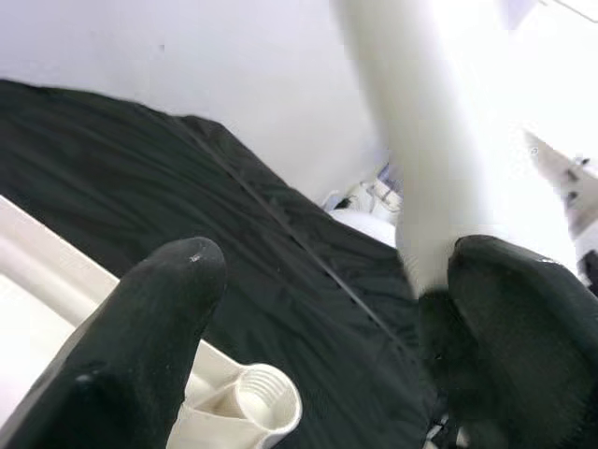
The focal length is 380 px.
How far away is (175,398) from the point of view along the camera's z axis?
0.073 metres

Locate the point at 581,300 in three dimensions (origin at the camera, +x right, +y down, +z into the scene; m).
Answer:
(0.047, 0.013, 0.064)

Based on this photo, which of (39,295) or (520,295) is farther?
(39,295)

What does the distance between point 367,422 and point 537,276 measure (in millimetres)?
363

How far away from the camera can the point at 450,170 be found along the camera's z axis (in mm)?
108

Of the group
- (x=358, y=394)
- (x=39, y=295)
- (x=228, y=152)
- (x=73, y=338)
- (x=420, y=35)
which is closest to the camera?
(x=73, y=338)

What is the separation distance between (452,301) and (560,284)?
0.121 feet

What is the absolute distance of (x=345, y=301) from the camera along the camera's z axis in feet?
1.751

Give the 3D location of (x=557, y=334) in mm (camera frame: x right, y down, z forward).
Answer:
(43, 18, 63)

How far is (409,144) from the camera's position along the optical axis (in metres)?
0.111

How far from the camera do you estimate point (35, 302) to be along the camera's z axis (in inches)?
10.64

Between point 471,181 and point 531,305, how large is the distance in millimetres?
46

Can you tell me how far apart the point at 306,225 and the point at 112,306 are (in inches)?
23.82

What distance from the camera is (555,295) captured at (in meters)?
0.065

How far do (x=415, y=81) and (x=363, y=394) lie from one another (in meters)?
0.377

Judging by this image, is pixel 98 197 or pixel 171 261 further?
pixel 98 197

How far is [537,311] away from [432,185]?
0.051 m

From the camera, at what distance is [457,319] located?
0.332 ft

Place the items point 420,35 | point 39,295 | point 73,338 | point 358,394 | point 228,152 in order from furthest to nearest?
point 228,152
point 358,394
point 39,295
point 420,35
point 73,338

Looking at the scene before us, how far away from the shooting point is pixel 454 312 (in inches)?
4.01

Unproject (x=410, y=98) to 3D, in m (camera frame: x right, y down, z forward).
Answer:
(0.031, -0.036, 0.108)

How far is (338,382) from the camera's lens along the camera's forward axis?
15.83 inches
